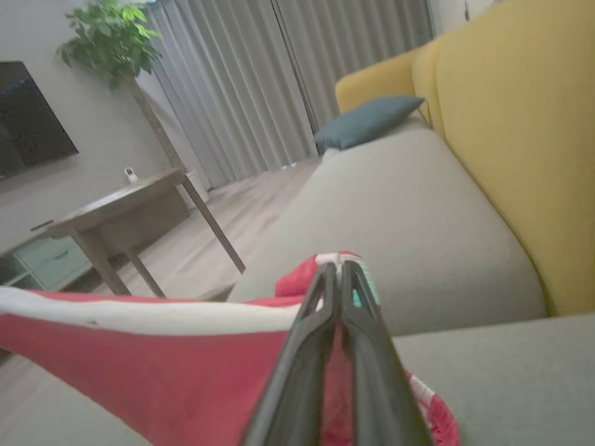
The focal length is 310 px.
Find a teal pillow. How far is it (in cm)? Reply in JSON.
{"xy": [367, 121], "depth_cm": 147.8}
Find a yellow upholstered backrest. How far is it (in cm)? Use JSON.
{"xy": [584, 82], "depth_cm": 28.7}
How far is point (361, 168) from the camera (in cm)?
103.1
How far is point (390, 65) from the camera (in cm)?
236.5
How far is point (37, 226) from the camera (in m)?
2.097
